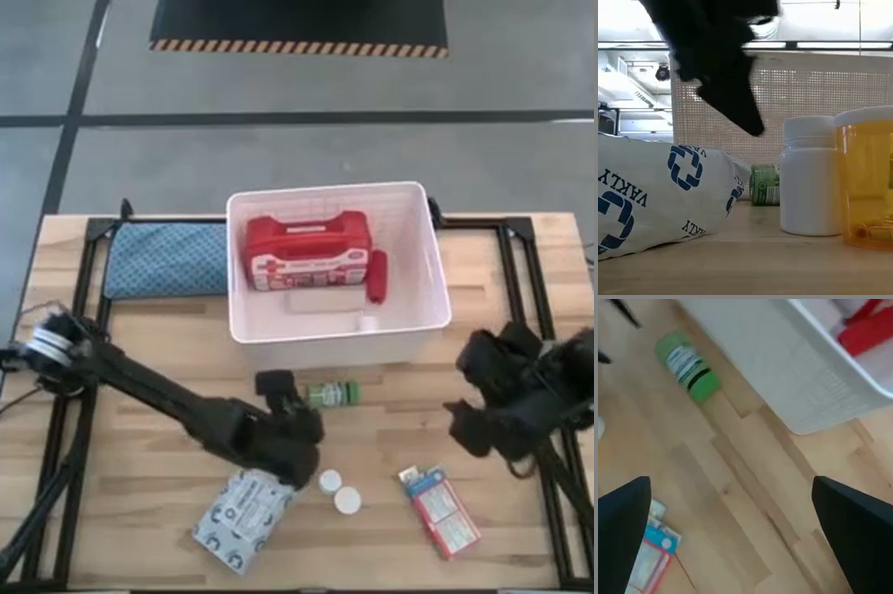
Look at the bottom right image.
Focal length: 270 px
Prompt: Which one's further back, the point at (x=775, y=355) or the point at (x=710, y=463)?
Response: the point at (x=710, y=463)

Prompt: Compare the depth of the point at (x=619, y=565) and the green bottle at pixel (x=688, y=366); which is closer to the camera?
Response: the point at (x=619, y=565)

Prompt: What's the camera depth reading for the point at (x=620, y=425)?
Response: 36.7 cm

Prompt: How far is the point at (x=885, y=424) from where the picture was taken?
Response: 41.4 cm

Prompt: In this picture, how far from the camera is the point at (x=749, y=466)?
Response: 37.9 cm

